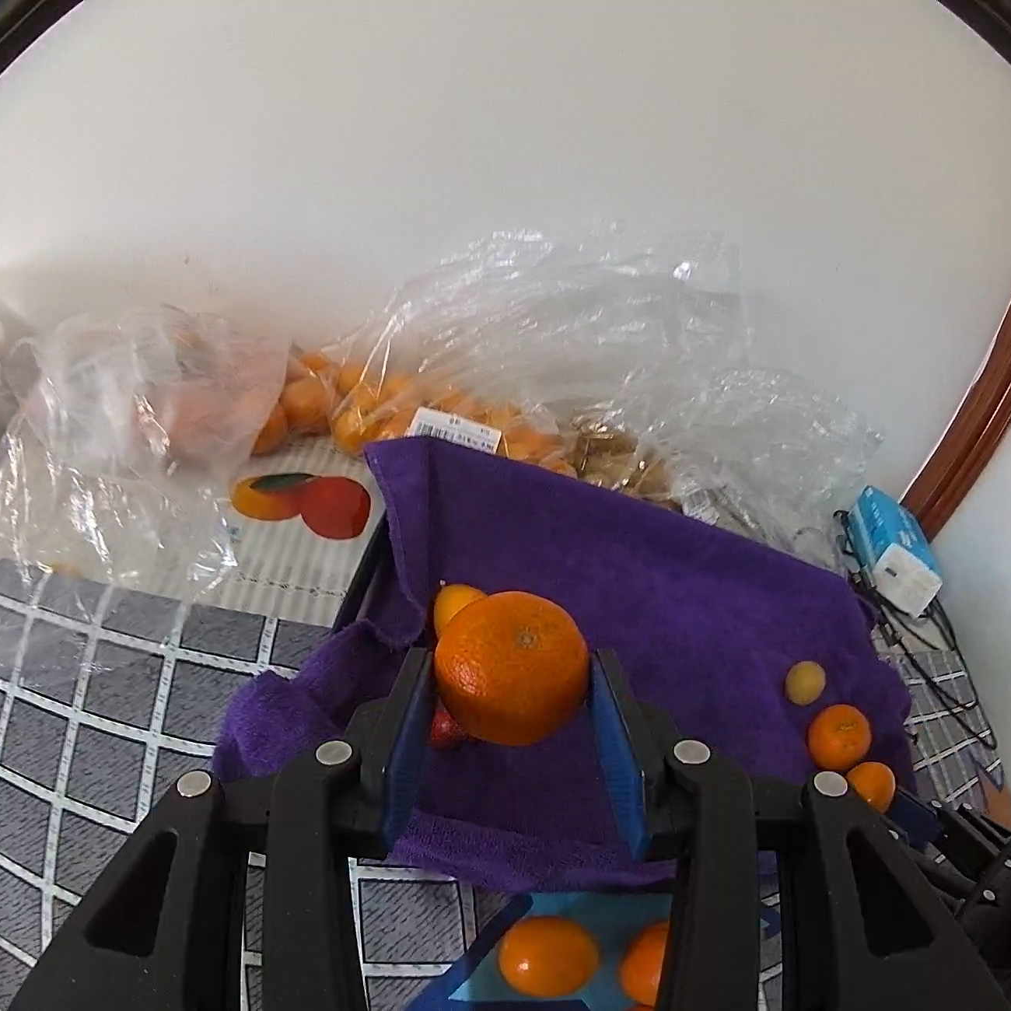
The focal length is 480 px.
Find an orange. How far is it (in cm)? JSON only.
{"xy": [512, 658], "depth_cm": 10.6}
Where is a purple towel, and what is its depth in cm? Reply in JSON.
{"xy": [706, 616], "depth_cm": 27.8}
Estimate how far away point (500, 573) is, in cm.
25.5
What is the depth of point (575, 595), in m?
0.26
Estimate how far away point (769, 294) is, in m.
0.33
